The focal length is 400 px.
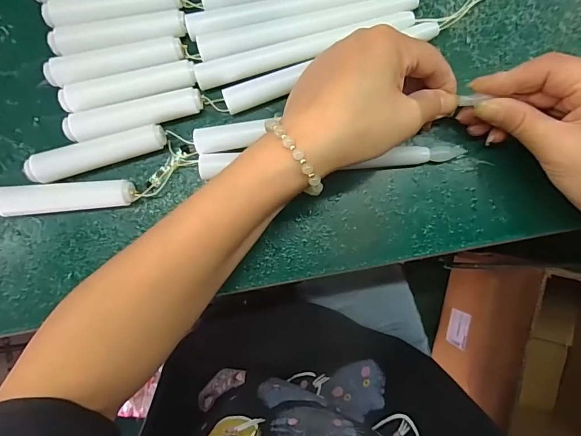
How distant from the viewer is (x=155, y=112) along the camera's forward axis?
0.27m

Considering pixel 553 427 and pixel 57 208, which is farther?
pixel 553 427

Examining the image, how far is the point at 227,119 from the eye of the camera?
0.916 feet

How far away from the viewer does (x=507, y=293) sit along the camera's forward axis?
0.72 metres

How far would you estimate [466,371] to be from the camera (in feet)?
2.67

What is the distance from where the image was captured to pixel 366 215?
270 mm

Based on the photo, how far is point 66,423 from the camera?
0.680 ft

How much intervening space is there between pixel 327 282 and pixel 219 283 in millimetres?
280

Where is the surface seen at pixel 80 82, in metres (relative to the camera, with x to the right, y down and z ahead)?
(-0.138, -0.090, 0.268)

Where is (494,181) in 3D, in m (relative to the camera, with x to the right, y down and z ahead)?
(0.140, -0.025, 0.266)

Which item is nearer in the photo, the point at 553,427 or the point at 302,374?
the point at 302,374

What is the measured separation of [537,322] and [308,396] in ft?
1.59

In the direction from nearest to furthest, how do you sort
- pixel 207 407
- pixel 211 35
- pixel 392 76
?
pixel 392 76, pixel 211 35, pixel 207 407

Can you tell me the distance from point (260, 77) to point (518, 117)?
0.16 m

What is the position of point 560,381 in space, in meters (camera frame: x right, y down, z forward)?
(0.410, 0.246, 0.595)

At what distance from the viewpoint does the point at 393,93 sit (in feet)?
0.66

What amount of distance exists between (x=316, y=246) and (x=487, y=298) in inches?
26.00

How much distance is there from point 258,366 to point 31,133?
0.35 meters

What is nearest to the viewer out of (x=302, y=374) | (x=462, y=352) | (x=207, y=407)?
(x=207, y=407)

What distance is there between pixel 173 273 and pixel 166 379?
0.923 ft

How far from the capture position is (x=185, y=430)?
1.096ft

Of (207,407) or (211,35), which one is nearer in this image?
(211,35)

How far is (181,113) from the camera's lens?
0.27m
